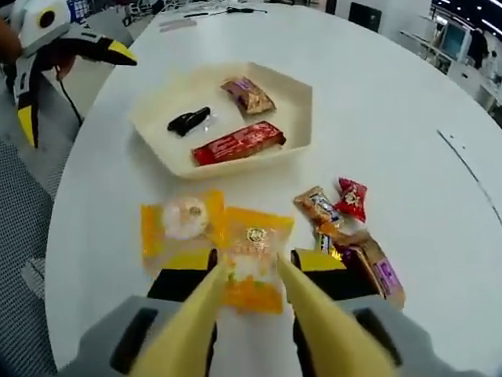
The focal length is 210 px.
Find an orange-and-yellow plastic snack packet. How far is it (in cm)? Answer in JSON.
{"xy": [255, 267], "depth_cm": 11.9}
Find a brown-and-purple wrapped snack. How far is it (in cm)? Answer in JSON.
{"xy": [249, 97], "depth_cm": 24.5}
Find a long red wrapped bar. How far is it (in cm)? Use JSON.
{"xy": [236, 143], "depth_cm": 19.8}
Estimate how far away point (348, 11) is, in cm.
229.4
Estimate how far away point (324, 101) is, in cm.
29.4
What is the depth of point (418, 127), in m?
0.273
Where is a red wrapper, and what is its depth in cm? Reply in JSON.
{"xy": [350, 197], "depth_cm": 16.9}
